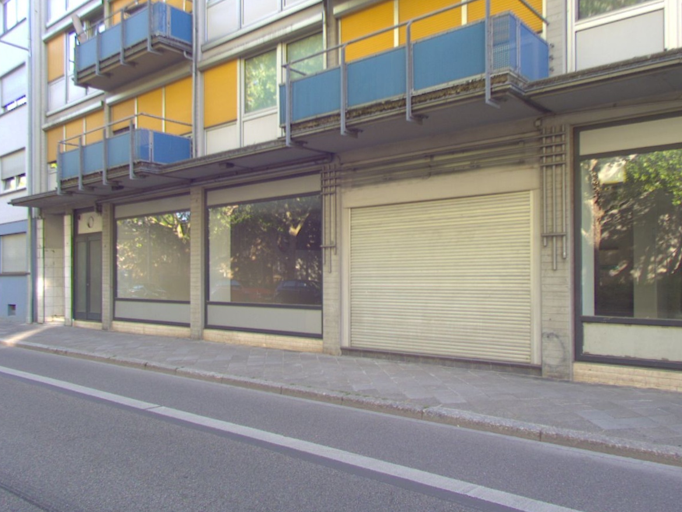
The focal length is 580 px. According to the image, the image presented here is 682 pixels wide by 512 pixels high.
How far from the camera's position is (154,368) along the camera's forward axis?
9.90 m

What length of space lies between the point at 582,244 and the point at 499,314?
152cm

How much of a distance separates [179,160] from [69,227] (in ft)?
20.1

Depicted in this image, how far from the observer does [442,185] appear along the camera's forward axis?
30.4 feet

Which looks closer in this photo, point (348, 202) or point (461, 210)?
point (461, 210)

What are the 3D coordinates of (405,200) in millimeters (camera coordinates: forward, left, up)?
(9697, -1054, 887)

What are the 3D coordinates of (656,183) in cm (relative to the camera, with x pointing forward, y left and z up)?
(1207, -634, 142)

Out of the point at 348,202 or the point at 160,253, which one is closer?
the point at 348,202

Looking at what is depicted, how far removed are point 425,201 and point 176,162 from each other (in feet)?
20.0

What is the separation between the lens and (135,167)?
40.3 feet

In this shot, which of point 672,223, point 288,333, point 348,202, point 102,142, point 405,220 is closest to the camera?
point 405,220

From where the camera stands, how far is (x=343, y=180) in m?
10.5

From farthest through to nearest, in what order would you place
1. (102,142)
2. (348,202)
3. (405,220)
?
(102,142) → (348,202) → (405,220)

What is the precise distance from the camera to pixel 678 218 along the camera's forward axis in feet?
45.9

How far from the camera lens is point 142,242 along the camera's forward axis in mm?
16234

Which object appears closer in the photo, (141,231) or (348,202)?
(348,202)

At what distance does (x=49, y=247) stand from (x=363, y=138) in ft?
43.0

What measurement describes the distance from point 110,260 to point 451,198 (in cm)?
1021

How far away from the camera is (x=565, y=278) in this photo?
7960 mm

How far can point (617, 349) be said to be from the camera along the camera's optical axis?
25.1ft

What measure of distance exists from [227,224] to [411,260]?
18.0 feet

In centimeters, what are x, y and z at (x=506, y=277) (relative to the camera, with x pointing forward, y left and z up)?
(863, -241, -30)

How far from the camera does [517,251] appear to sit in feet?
27.9
